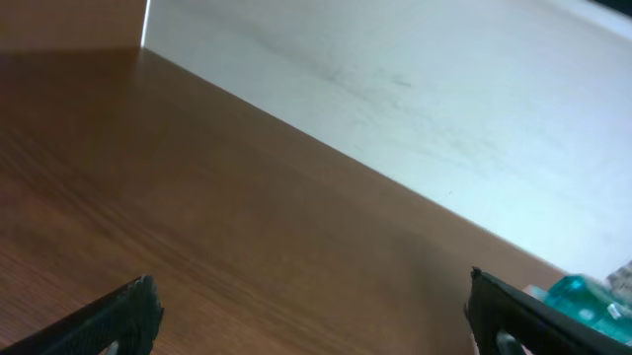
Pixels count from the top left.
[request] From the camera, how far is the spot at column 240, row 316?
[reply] 0.276m
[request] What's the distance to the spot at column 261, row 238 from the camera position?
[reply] 0.364m
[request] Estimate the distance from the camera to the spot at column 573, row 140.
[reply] 0.524m
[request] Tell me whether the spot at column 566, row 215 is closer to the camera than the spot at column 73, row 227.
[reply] no
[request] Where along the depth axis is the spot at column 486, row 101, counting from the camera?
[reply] 0.541m
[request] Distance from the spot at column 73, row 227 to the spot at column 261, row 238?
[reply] 0.175m
